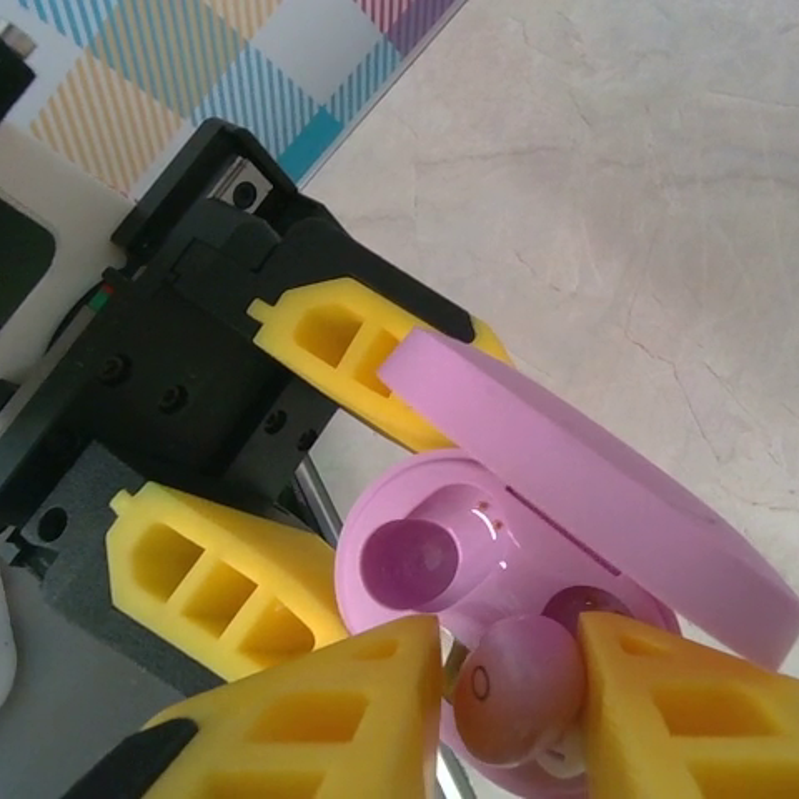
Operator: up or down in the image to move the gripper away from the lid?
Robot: down
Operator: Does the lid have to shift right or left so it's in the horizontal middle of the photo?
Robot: left
